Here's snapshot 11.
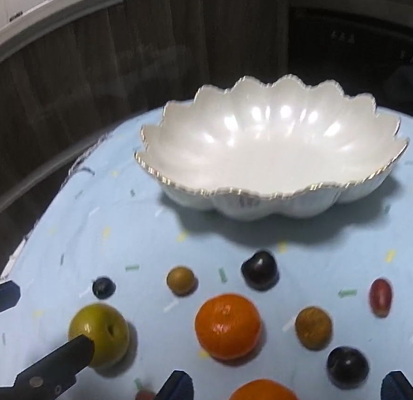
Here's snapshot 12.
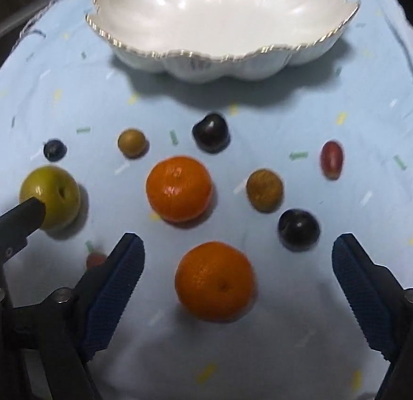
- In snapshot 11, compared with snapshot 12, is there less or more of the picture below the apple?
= less
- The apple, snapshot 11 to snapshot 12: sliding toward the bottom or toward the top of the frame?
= toward the top
